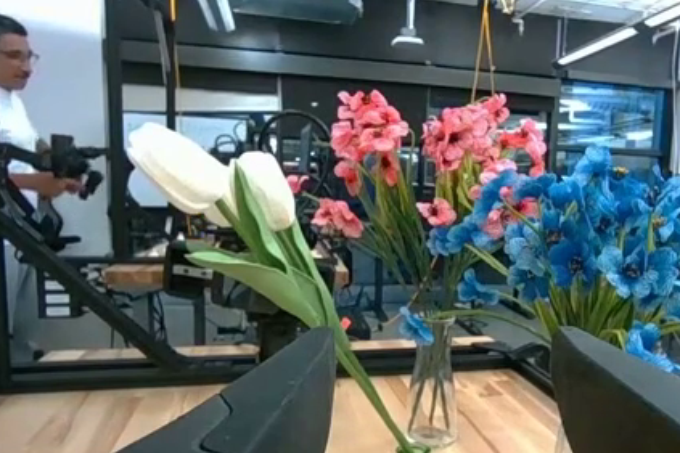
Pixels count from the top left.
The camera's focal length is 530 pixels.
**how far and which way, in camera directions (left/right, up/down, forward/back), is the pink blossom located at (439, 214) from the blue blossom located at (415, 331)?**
19 millimetres to the right, then 105 millimetres up, then 61 millimetres back

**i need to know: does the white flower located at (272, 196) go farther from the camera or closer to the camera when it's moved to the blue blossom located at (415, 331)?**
farther

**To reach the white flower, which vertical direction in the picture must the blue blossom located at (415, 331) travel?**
up

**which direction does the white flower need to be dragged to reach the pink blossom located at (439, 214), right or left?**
right

